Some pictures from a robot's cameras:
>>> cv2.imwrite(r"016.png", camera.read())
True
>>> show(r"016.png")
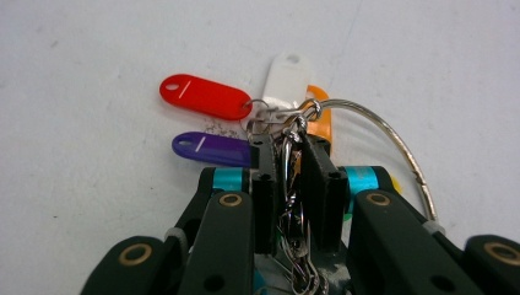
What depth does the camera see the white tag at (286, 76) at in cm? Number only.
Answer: 14.5
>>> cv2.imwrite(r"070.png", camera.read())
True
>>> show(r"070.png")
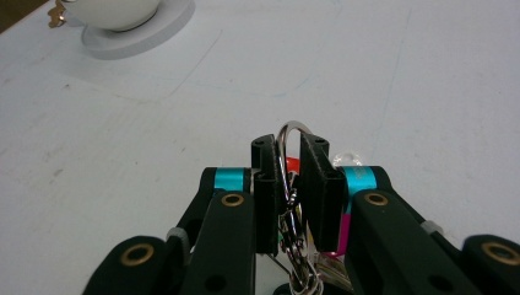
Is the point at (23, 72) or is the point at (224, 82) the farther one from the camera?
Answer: point at (23, 72)
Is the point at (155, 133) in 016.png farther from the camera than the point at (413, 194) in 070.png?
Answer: No
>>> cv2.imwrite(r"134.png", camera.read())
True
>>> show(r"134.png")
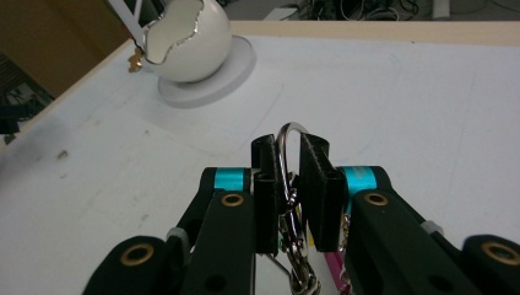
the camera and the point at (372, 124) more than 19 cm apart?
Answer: Yes
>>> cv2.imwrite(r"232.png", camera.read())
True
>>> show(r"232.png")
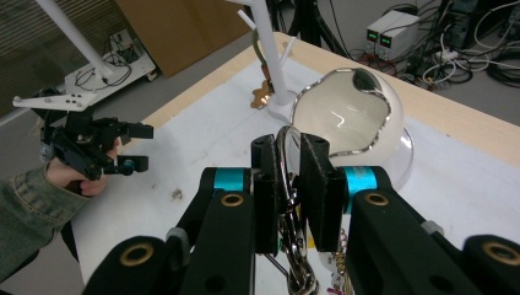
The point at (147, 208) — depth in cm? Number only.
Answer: 42.2
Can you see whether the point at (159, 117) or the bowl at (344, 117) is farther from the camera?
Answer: point at (159, 117)
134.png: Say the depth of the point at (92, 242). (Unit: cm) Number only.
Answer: 29.4
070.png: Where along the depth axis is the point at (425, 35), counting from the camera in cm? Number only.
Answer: 24.8
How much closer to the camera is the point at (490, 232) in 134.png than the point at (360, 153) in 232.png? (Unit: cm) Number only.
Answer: 8.7
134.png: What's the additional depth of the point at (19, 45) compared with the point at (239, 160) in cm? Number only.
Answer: 114.1
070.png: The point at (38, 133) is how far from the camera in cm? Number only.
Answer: 29.2
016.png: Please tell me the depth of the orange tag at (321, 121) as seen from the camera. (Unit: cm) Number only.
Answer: 13.1
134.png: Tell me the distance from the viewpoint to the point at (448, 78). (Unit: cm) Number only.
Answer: 28.3
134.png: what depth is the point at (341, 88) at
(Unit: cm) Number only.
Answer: 32.2
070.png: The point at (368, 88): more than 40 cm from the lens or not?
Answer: No
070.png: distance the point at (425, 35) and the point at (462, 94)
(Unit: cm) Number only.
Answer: 7.8
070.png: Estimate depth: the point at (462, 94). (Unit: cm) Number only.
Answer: 20.4
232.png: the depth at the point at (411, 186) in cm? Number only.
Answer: 32.9
